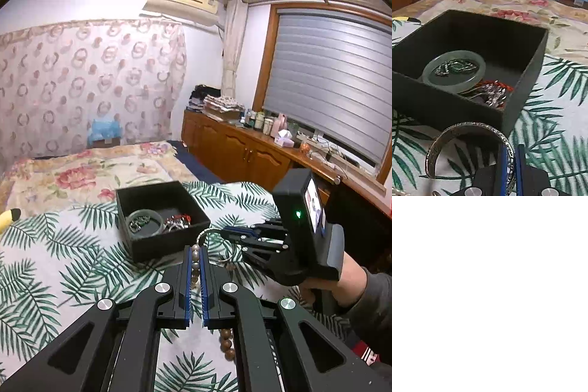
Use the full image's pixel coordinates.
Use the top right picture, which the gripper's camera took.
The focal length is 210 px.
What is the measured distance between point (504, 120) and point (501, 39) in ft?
0.42

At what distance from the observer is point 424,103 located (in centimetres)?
16.7

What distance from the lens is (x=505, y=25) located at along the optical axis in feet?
0.75

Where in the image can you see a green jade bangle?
(454, 71)

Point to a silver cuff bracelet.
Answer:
[470, 139]

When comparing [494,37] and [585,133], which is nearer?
[585,133]

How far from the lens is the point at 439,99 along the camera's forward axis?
15.3cm

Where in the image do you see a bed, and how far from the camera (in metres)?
[564,20], 1.073 metres

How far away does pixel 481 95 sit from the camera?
209mm

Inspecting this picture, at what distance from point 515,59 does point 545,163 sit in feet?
0.41

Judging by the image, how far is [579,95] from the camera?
0.22 m

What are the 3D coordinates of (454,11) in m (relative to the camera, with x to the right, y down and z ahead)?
(-0.045, -0.105, 0.245)

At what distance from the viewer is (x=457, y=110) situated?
0.497 ft

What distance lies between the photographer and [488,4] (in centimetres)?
121.0

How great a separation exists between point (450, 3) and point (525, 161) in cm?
122.9

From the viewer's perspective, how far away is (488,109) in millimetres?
135

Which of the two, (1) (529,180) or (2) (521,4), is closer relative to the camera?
(1) (529,180)

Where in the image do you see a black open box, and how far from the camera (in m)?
(442,104), 0.155 m

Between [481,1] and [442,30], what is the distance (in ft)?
3.61

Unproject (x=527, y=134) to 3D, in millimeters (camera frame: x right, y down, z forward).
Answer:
(33, 32, 188)

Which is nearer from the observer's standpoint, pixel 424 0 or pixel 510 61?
pixel 510 61
